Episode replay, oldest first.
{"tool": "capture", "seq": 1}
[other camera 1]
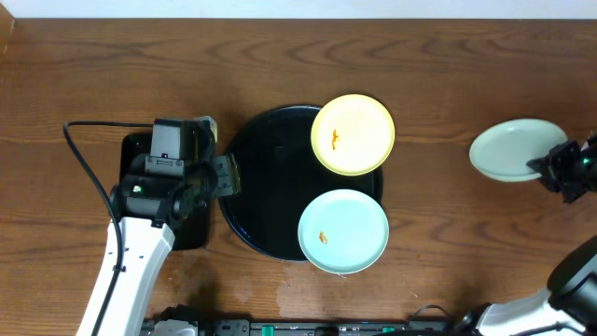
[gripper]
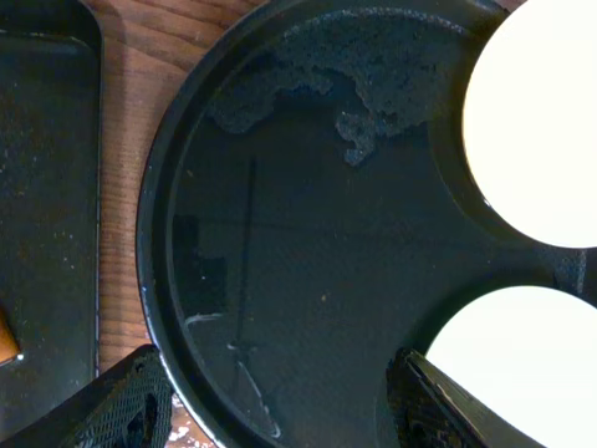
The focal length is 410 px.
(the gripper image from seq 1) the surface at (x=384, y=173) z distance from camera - 0.29 metres.
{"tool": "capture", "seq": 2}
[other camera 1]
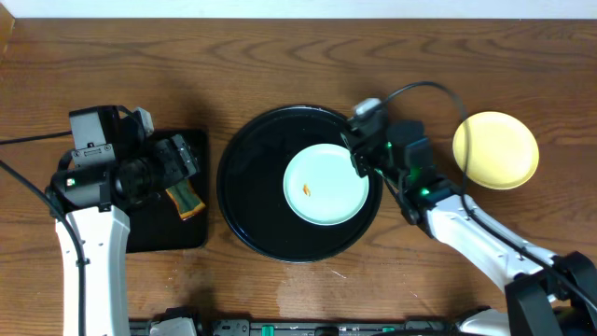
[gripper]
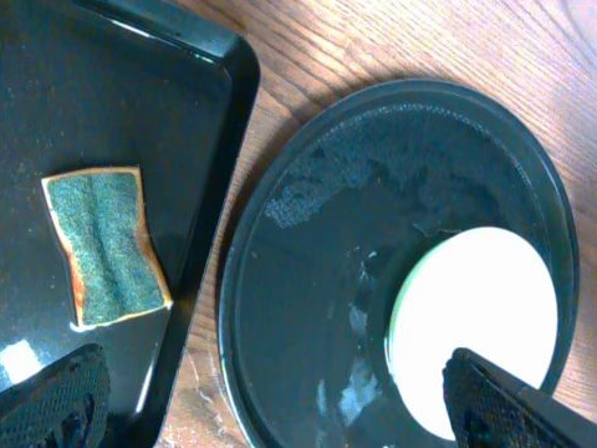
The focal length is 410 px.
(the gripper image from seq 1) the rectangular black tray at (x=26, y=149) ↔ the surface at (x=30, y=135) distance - 0.01 metres.
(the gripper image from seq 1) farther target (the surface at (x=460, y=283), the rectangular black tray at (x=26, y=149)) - The surface at (x=460, y=283).
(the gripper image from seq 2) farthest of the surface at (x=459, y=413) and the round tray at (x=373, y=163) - The round tray at (x=373, y=163).
